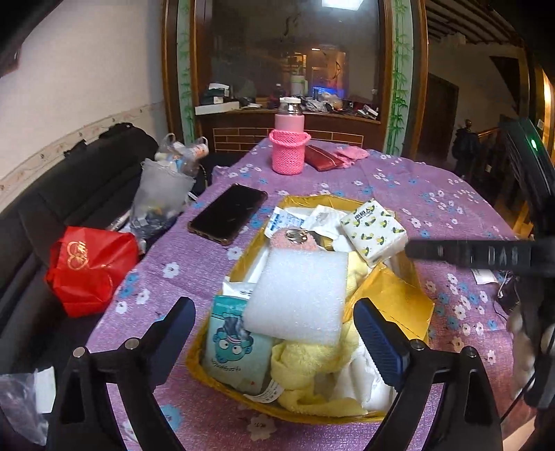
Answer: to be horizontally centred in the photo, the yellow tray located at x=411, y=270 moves left.
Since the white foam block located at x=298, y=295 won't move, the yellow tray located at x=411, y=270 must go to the left in the image to meet it.
